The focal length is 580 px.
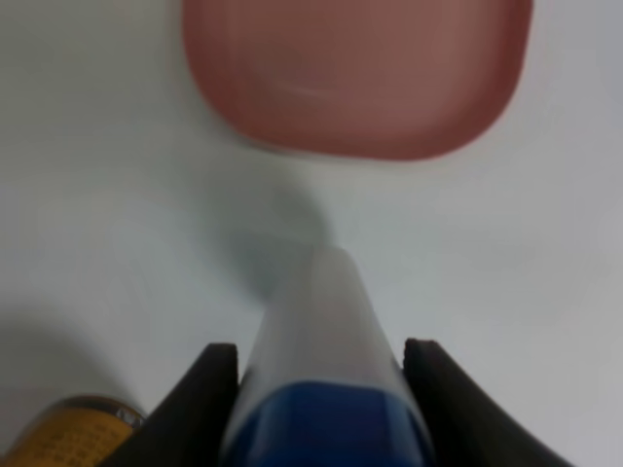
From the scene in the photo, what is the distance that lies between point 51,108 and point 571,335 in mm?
245

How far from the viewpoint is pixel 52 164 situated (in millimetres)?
247

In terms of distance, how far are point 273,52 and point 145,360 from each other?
0.468 feet

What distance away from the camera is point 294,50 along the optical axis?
0.793ft

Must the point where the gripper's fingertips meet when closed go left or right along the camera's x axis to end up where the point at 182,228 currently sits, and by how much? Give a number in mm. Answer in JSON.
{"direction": "left", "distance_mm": 59}

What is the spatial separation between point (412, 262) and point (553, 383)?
0.085 m

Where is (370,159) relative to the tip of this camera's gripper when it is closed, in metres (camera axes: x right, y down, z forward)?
(0.021, -0.063, 0.126)

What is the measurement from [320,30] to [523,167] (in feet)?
0.343

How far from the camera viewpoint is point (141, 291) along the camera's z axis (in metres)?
0.254

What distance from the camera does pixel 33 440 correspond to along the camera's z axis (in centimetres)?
21.3

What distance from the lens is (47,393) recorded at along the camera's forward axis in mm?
257

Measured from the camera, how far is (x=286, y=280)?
0.250 m

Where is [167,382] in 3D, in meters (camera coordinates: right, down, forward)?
(-0.062, 0.064, 0.259)

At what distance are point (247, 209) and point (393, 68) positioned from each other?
85mm

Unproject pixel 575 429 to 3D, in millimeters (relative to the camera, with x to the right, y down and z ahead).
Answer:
(121, 88, 270)

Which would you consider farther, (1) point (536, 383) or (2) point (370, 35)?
(1) point (536, 383)

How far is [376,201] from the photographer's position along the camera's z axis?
25.5 cm

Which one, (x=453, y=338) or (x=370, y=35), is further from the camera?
(x=453, y=338)

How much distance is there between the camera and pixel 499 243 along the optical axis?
0.259m

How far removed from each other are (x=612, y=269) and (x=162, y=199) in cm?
20.0

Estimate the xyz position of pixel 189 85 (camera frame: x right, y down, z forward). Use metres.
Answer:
(-0.050, -0.063, 0.246)

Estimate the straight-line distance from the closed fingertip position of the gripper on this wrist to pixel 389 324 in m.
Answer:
0.145

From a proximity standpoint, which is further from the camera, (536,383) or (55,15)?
(536,383)

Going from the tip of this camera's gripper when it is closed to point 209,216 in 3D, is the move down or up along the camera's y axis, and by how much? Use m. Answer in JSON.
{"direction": "up", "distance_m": 0.040}

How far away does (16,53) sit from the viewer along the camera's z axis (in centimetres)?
24.1
